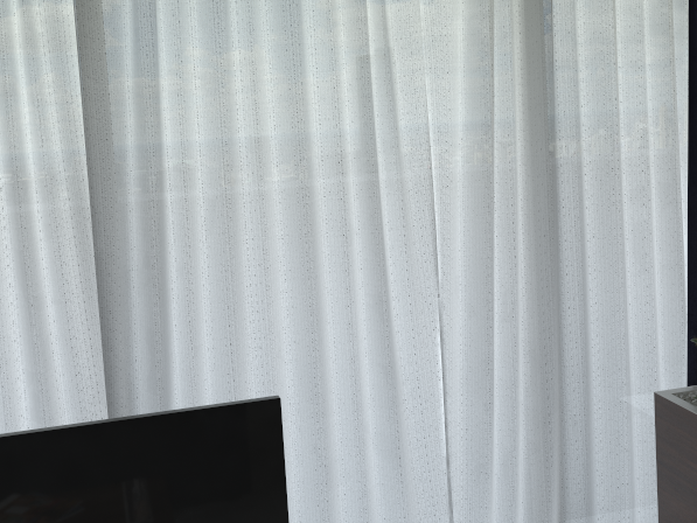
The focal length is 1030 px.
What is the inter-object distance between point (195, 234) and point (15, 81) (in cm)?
72

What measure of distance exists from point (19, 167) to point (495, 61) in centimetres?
158

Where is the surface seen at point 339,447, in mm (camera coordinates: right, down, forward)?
(-32, 617, 3516)

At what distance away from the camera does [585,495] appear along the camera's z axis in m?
3.74

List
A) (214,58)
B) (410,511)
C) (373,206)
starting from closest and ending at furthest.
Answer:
(214,58)
(373,206)
(410,511)

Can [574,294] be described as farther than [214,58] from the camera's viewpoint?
Yes

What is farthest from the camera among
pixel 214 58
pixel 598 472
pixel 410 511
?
pixel 598 472

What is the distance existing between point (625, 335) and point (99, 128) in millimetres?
1926

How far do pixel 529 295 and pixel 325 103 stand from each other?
992 mm

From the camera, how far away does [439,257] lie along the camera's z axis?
3.46 meters

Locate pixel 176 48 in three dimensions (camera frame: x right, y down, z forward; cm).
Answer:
(-53, -65, 312)

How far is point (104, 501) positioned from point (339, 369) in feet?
5.20

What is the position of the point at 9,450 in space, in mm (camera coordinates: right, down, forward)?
(-606, 335, 1880)

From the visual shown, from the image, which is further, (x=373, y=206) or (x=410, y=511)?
(x=410, y=511)

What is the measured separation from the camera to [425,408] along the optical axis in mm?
3543

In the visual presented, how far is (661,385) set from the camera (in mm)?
3802

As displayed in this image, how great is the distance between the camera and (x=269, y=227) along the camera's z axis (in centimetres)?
330

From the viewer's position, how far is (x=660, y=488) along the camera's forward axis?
2954mm

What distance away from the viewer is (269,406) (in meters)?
2.00

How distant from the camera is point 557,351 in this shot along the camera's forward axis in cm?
364

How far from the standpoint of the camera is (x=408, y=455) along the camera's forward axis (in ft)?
11.7

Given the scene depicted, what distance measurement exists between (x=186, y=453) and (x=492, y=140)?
178 cm

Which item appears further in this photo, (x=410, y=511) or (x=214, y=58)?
(x=410, y=511)
